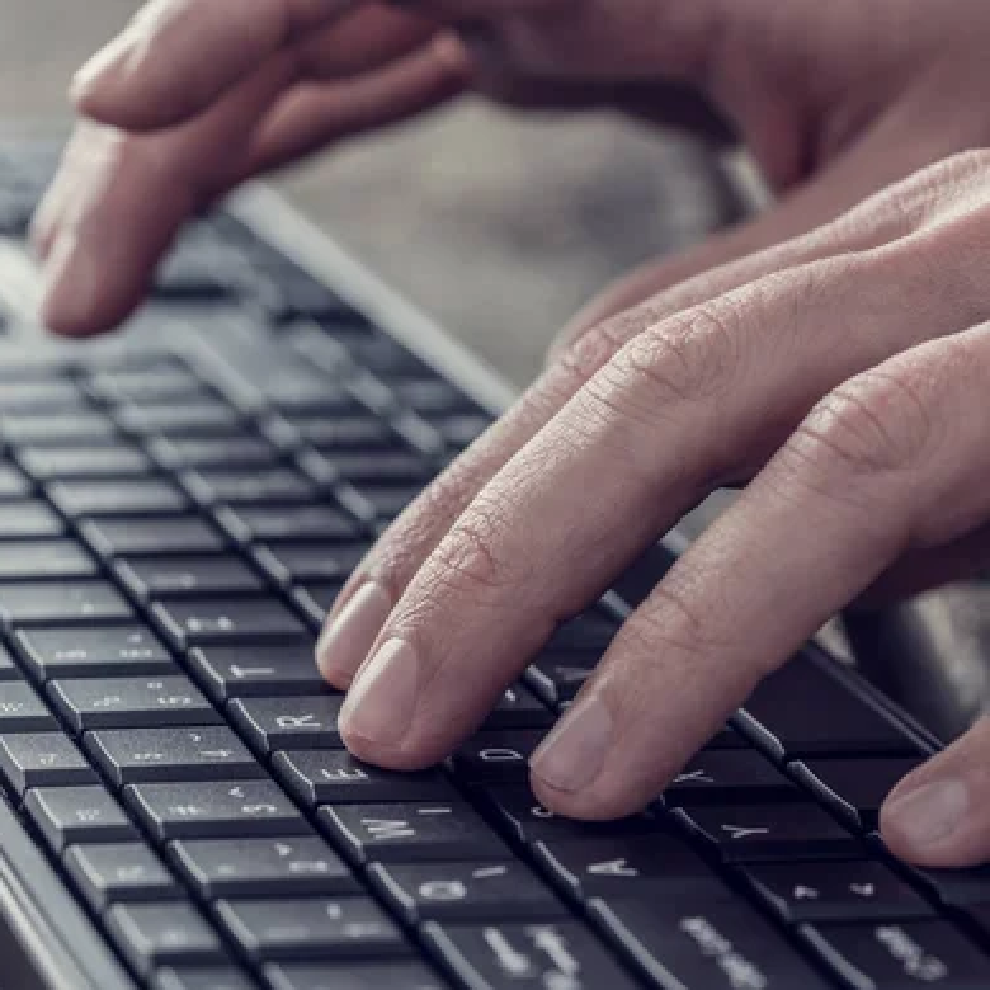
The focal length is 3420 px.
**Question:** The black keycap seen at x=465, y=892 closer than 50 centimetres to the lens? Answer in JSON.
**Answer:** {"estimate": true}

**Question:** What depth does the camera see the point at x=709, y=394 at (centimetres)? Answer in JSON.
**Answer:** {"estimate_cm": 31.0}

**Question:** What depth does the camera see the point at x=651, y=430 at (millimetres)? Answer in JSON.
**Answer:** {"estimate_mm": 309}

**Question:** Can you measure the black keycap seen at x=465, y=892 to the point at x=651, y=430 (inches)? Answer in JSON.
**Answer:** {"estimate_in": 2.1}

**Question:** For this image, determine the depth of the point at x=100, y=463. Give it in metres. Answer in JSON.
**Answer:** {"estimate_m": 0.372}

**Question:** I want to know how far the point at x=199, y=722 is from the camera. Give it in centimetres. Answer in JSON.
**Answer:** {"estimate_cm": 30.6}

